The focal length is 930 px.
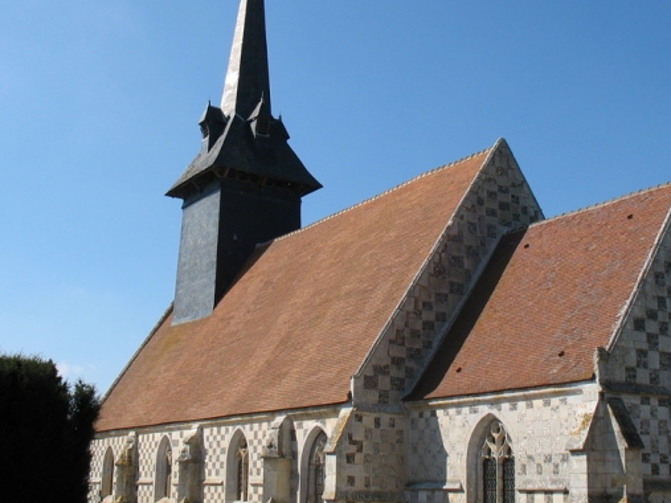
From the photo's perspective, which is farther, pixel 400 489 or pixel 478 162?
pixel 478 162

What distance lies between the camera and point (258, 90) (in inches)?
1237

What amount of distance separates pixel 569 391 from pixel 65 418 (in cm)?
1101

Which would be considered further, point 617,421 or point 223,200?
point 223,200

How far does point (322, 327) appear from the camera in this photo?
2066cm

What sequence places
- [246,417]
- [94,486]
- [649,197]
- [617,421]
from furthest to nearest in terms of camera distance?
1. [94,486]
2. [246,417]
3. [649,197]
4. [617,421]

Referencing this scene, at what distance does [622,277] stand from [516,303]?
2491mm

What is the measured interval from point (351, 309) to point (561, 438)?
7059 millimetres

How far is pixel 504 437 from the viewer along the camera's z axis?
50.4 ft

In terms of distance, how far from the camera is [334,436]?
16908mm

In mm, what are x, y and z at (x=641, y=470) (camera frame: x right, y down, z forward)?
(4414, 3162, 13331)

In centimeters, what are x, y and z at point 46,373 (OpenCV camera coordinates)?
(-607, 257, 1987)

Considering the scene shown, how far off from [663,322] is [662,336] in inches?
9.9

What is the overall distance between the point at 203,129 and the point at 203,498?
13795mm

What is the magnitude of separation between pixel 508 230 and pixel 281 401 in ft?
19.9

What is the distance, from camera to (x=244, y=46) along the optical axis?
104ft

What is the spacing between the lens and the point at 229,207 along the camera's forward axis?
29419 millimetres

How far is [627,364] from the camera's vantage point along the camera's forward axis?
550 inches

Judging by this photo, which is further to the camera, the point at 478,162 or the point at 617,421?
the point at 478,162

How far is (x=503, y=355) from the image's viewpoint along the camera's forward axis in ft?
52.8

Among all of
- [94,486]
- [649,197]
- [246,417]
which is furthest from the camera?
[94,486]

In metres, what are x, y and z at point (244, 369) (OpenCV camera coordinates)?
(-2.17, 2.81, 22.25)

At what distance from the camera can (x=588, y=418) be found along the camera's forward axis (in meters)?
13.4
